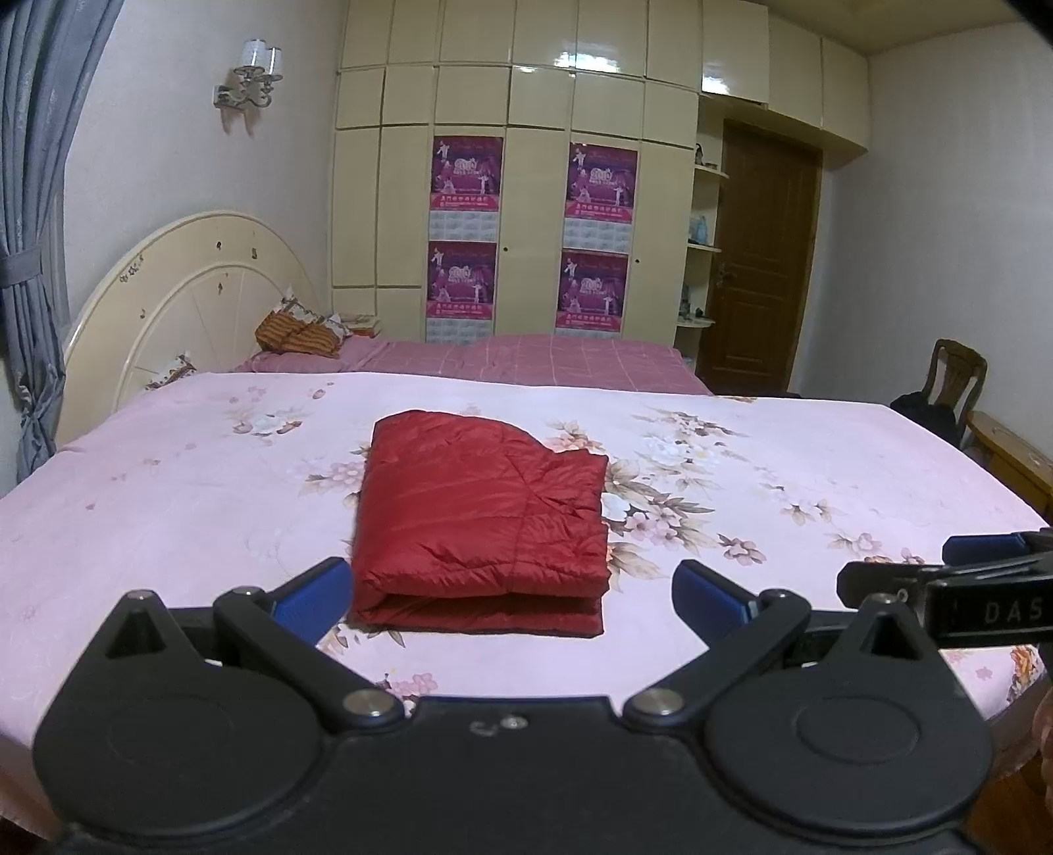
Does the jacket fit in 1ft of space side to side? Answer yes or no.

Yes.

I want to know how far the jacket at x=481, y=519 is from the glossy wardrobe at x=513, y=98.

distance from the jacket to the glossy wardrobe is roughly 7.9ft

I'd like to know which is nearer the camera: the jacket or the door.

Of the jacket and the door, the shallower in depth is the jacket.

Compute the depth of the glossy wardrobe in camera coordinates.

The z-distance from the camera to the glossy wardrobe is 6.6ft.

